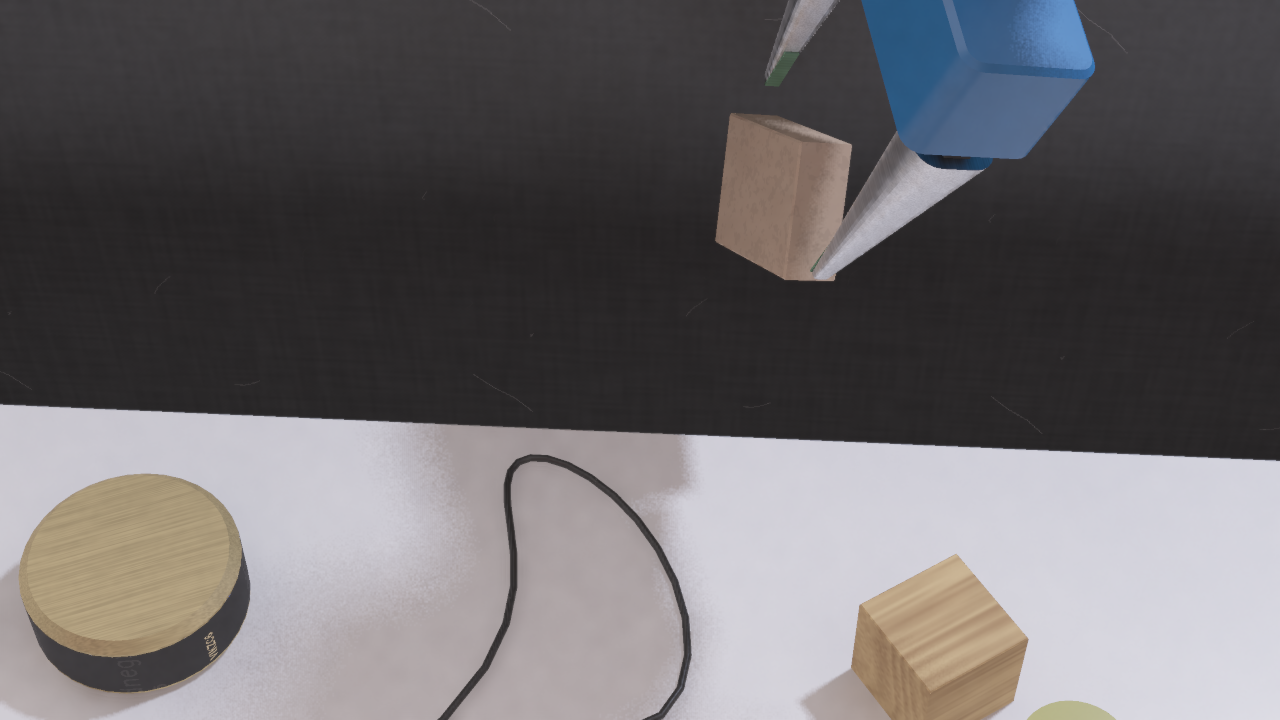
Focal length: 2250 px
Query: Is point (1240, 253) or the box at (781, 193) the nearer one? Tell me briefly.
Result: Looks like the box at (781, 193).
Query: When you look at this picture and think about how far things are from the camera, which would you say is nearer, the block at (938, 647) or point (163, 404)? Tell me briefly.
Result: The block at (938, 647) sits closer.
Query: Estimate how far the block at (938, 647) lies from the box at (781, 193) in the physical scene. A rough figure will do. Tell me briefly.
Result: roughly 7 inches
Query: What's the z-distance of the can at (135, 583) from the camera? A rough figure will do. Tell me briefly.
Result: Depth: 34 inches.
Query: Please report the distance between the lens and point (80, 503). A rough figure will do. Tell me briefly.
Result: Around 35 inches.
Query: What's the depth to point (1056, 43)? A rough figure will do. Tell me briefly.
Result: Depth: 28 inches.
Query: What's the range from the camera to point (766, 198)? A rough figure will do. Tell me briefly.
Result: Somewhere near 34 inches.
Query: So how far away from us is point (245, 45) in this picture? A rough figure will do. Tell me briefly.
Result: It's 37 inches away.
